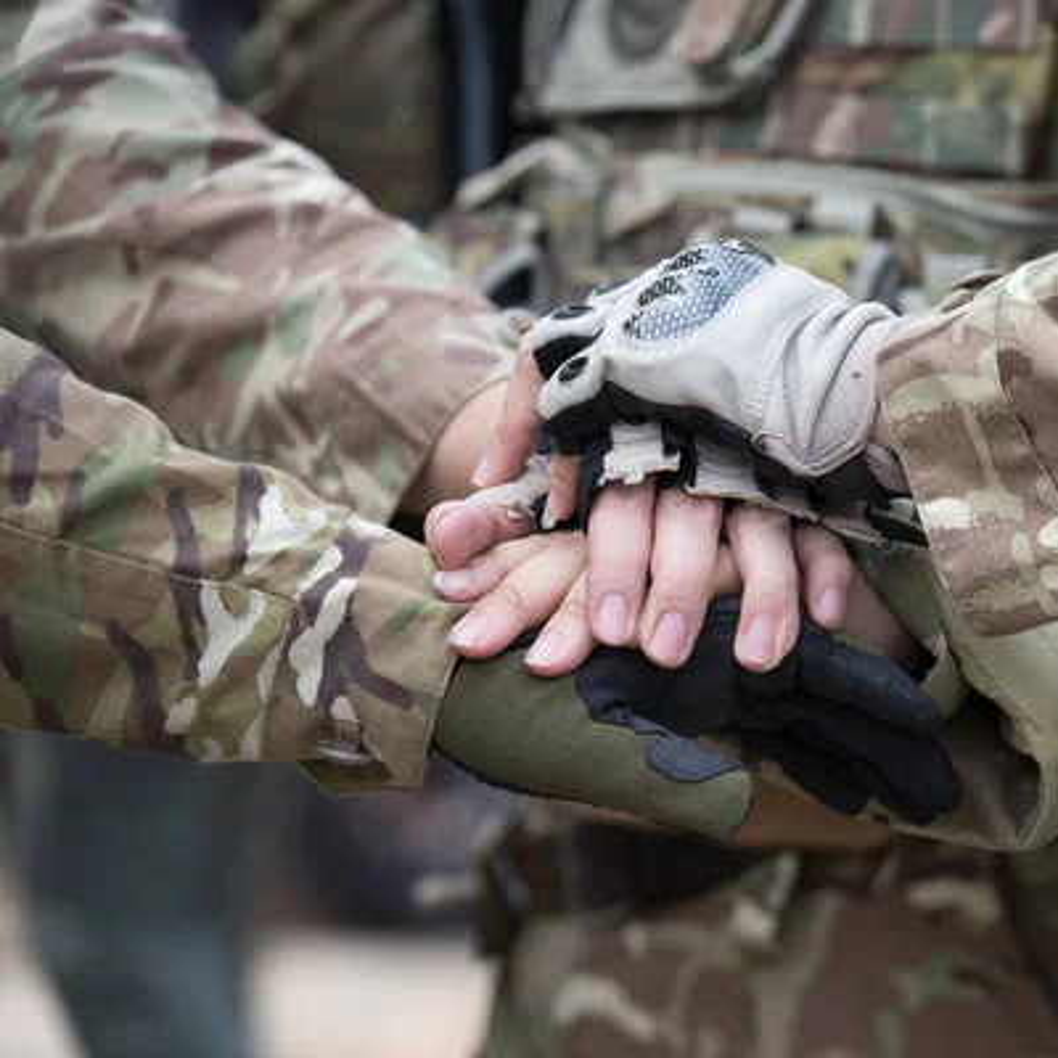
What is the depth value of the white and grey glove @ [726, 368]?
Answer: 35.8 inches.
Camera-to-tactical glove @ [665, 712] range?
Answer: 36.9 inches.
